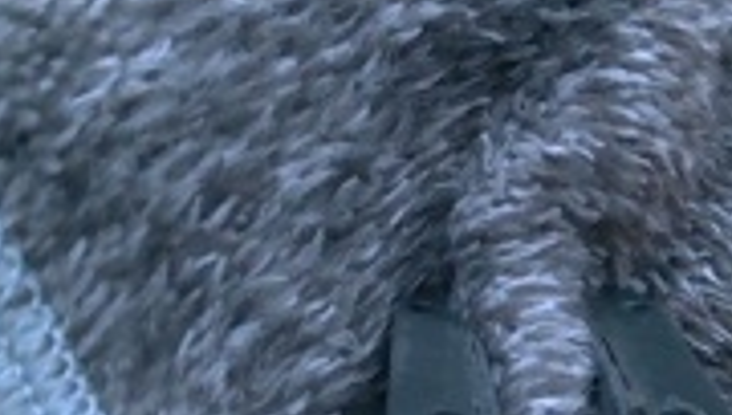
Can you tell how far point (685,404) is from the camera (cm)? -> 7.4 cm
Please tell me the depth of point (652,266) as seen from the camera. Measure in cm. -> 9.3 cm
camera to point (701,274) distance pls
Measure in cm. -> 9.4 cm
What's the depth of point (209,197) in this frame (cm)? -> 8.5 cm
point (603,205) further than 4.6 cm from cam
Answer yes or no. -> yes
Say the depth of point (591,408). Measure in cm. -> 8.2 cm
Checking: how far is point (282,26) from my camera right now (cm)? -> 8.6 cm
